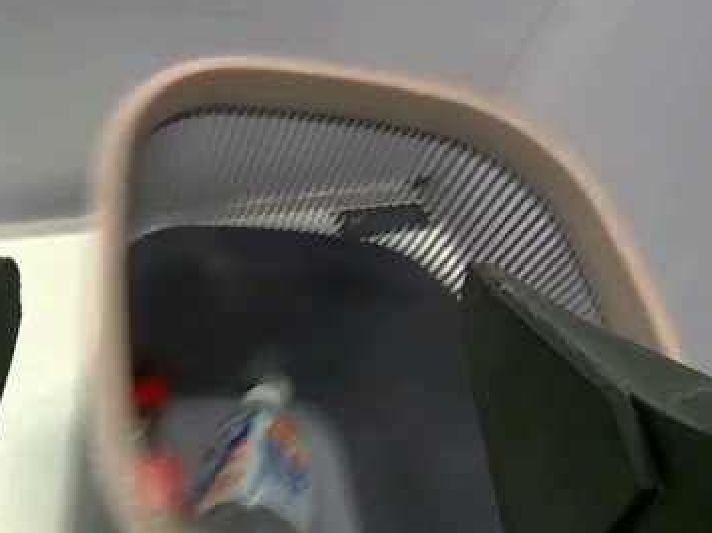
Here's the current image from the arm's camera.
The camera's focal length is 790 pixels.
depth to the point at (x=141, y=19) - 52 centimeters
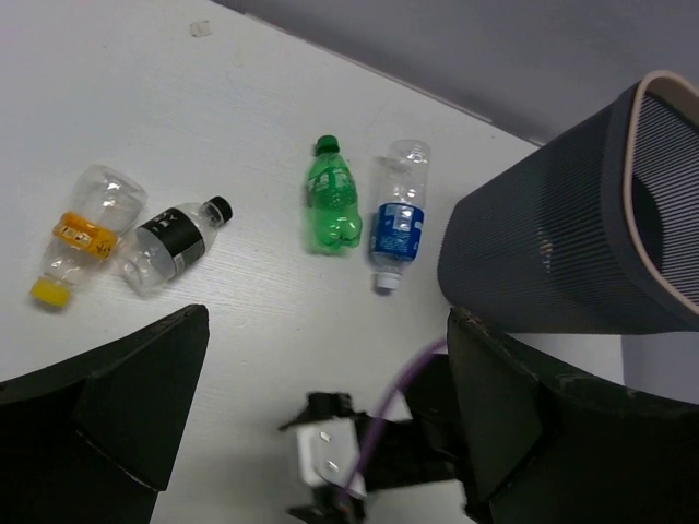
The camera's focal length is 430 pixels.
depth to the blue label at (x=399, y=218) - 57 centimeters
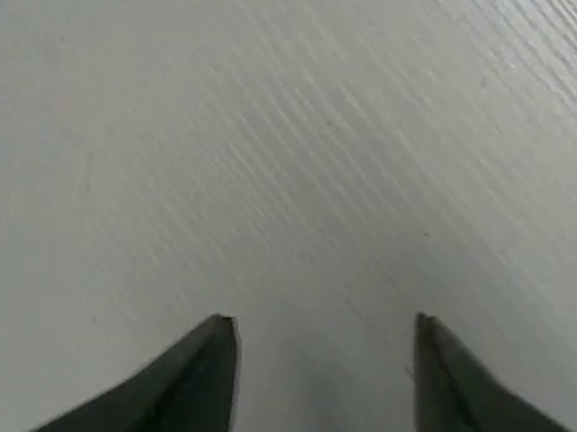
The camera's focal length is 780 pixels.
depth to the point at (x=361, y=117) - 21 centimeters
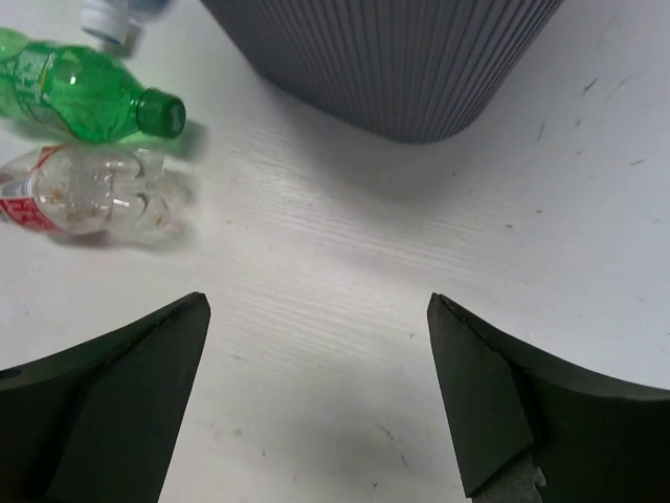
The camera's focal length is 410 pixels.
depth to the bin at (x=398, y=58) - 16 centimeters
